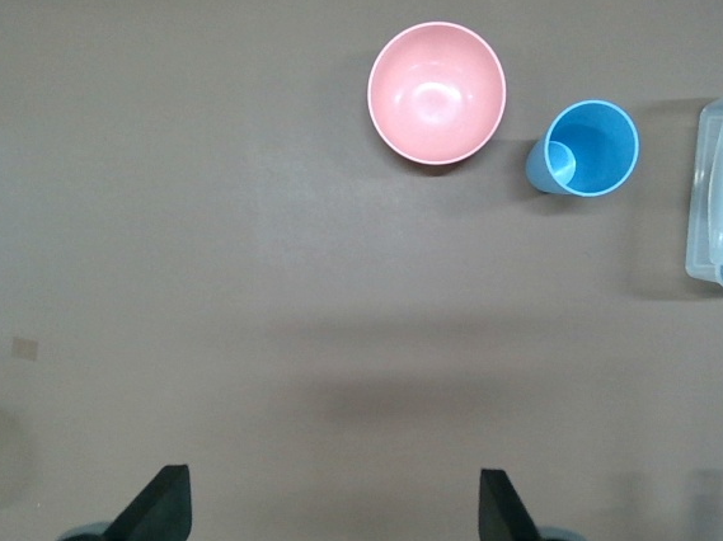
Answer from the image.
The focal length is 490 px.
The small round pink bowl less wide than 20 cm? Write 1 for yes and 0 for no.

1

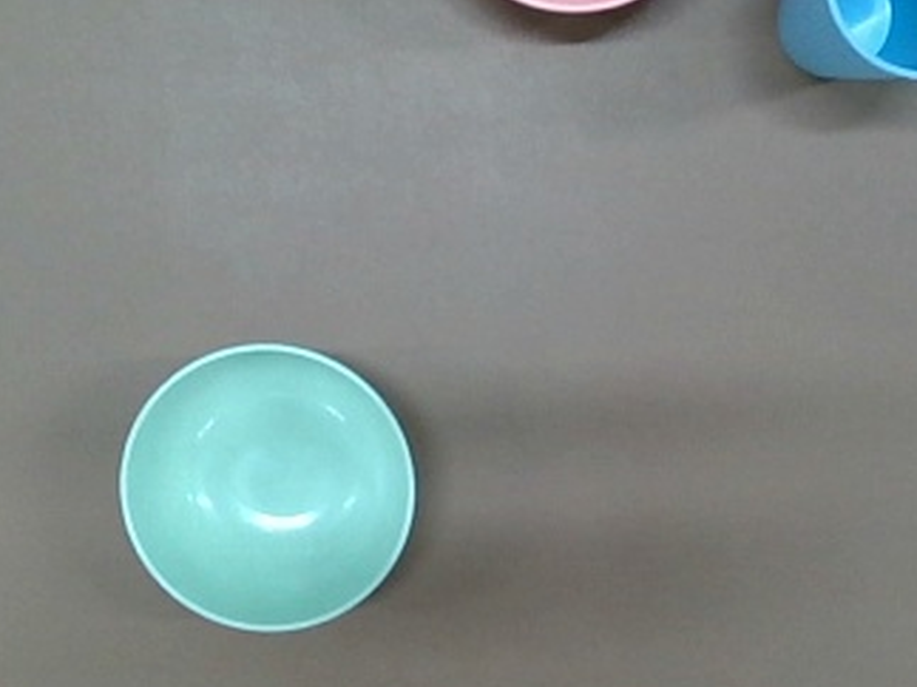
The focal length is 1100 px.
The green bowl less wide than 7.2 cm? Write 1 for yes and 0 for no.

0

